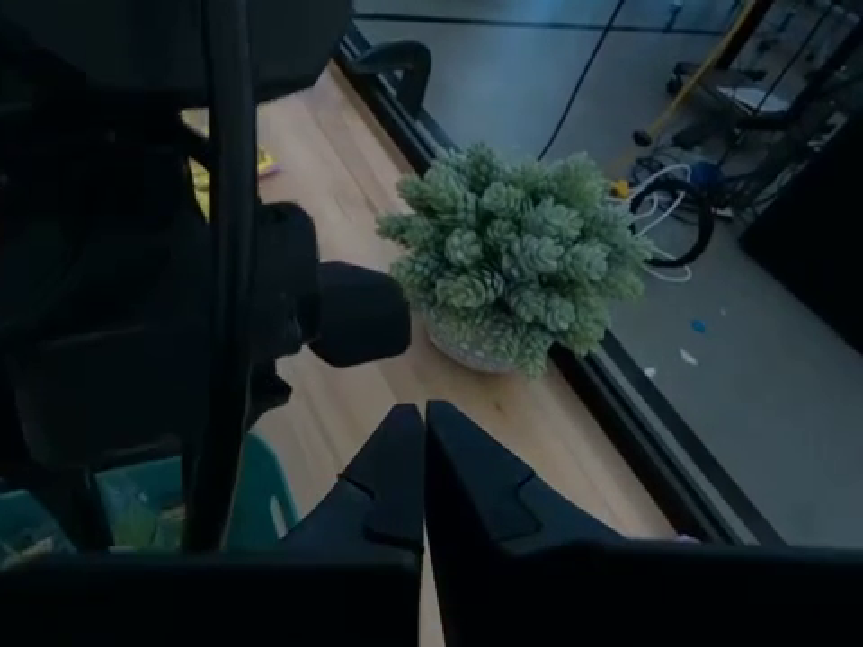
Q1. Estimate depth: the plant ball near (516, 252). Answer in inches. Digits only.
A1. 12.0

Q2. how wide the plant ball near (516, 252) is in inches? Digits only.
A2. 4.8

